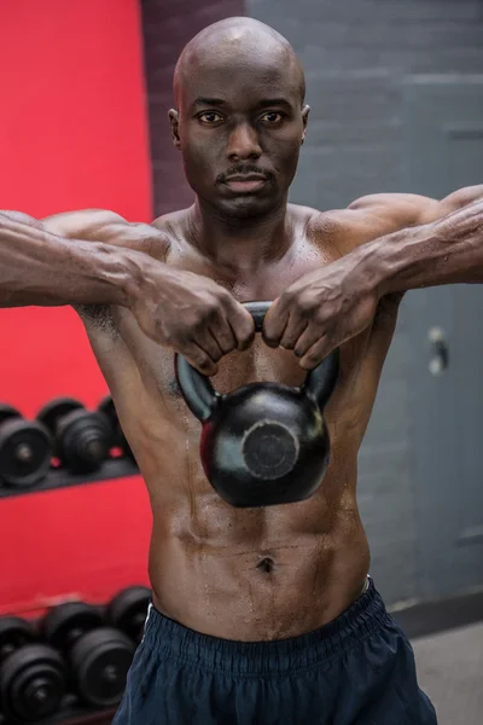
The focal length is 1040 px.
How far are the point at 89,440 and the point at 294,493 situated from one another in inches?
68.5

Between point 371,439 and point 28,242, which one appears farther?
point 371,439

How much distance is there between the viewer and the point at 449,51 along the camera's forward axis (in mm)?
4039

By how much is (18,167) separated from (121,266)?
213 cm

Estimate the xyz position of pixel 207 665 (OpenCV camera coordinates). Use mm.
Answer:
(-56, 495, 1708)

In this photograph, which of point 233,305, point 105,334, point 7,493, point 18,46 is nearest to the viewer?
point 233,305

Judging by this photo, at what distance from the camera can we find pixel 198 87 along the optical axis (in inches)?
63.5

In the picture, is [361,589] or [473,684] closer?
[361,589]

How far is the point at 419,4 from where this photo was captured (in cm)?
395

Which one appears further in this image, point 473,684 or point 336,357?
point 473,684

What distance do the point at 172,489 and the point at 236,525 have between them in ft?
0.40

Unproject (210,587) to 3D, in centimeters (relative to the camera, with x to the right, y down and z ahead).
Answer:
(-5, 37, 173)

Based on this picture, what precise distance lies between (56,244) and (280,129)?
0.39 metres

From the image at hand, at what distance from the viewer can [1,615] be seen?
3352mm

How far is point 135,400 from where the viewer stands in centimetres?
175

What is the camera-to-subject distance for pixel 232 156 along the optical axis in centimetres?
160

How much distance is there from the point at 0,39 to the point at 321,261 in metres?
2.08

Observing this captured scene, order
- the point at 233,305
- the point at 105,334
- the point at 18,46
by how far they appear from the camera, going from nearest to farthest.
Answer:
the point at 233,305 → the point at 105,334 → the point at 18,46

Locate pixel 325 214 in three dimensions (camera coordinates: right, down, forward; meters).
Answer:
(0.15, -0.27, 1.89)

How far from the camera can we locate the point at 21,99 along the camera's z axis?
353cm

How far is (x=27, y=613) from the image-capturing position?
3805 millimetres

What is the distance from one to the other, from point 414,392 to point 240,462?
2838 mm

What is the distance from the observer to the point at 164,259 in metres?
1.79
